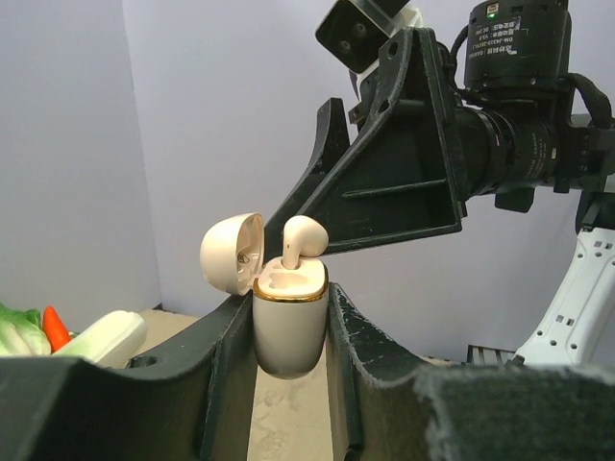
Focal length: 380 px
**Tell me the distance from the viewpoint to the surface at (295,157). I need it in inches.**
Approximately 29.0 inches.

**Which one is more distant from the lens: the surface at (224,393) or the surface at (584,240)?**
The surface at (584,240) is the more distant one.

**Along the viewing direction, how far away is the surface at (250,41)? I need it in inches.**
Roughly 27.9 inches from the viewpoint.

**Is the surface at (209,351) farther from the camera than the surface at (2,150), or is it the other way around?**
That would be the surface at (2,150).

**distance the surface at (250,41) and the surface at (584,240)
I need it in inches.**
Estimated: 25.1 inches.

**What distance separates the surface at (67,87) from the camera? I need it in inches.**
I'd estimate 27.0 inches.

